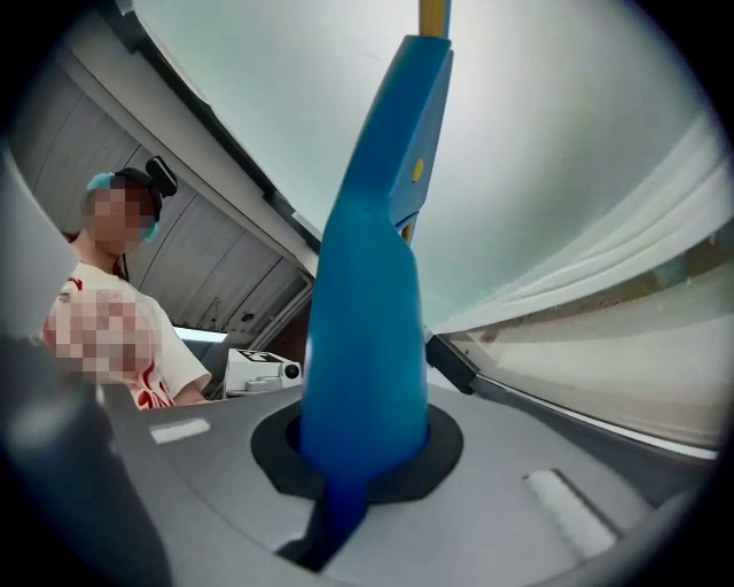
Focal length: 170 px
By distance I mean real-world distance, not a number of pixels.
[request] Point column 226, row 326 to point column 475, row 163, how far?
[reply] Approximately 349 cm.
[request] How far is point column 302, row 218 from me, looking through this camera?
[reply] Maybe 122 cm.
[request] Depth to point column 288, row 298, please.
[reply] 321 cm, roughly.
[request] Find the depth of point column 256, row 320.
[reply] Roughly 299 cm from the viewpoint.
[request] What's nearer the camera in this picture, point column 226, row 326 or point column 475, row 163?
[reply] Point column 475, row 163 is closer.
